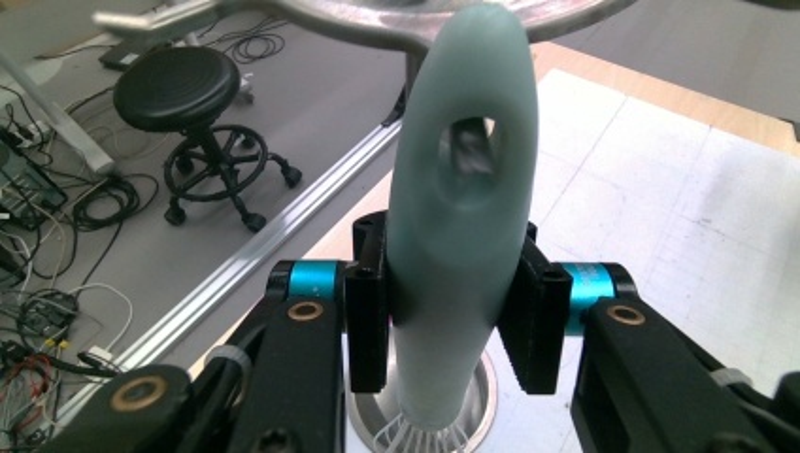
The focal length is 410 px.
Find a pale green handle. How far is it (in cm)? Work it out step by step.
Pixel: (457, 223)
Edges: (389, 206), (525, 225)
Apparent span = √((525 - 389)² + (225 - 206)²) = 137 px
Actual span ≈ 2.8 cm
Depth = focal length × actual span / apparent span = 410 × 2.8 / 137 = 8.4 cm
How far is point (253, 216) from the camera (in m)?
1.274
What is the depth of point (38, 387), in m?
1.013
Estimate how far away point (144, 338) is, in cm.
108.8
